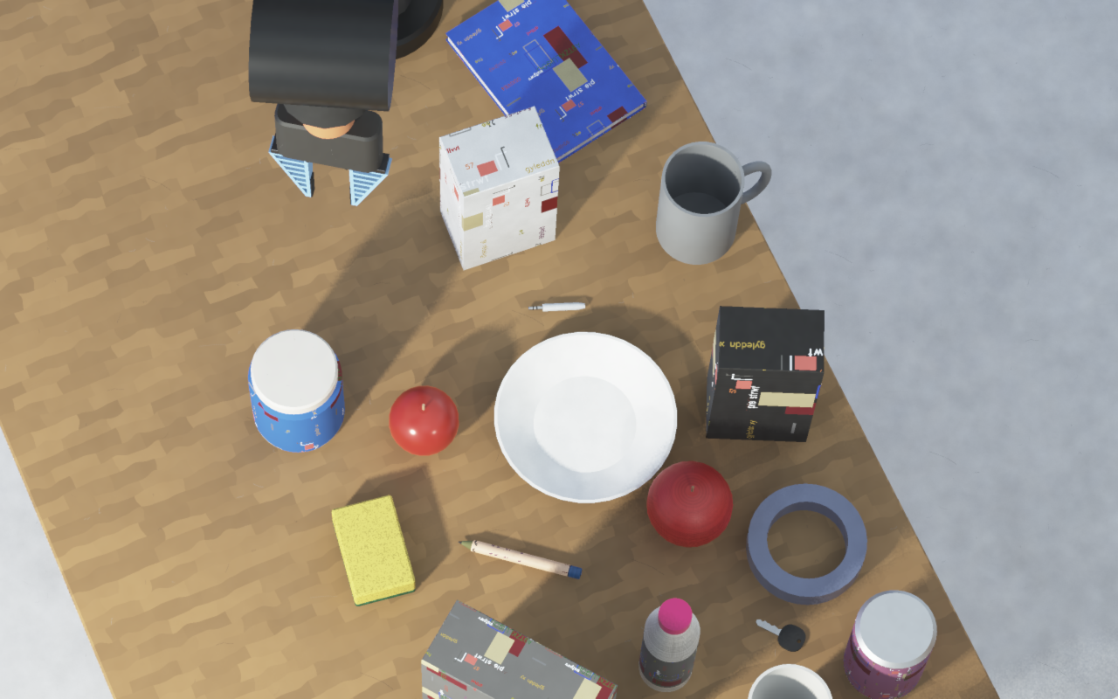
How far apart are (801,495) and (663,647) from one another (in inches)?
9.64

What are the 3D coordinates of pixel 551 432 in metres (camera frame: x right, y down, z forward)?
(-0.007, 0.079, 3.302)

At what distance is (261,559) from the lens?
325.1 centimetres

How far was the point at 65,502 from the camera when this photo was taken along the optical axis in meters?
3.267

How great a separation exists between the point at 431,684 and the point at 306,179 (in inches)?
18.03

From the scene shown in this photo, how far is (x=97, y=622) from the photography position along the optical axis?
3224mm

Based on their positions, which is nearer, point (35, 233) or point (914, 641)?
point (914, 641)

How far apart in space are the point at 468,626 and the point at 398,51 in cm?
67.8

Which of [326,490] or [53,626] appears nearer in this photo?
[326,490]

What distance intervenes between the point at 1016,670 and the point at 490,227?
0.993 m

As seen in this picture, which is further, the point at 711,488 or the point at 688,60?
the point at 688,60

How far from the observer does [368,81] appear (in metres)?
2.770

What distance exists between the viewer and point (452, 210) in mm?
3309

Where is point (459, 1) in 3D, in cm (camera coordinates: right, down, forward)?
(-9.9, -34.8, 347.8)

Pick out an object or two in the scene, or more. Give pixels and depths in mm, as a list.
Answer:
- mug [703, 201]: 3397 mm
- plate [585, 417]: 3309 mm

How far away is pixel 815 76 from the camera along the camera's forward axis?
4.218 metres

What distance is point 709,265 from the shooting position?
3.376 meters

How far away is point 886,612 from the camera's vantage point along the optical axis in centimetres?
313.2
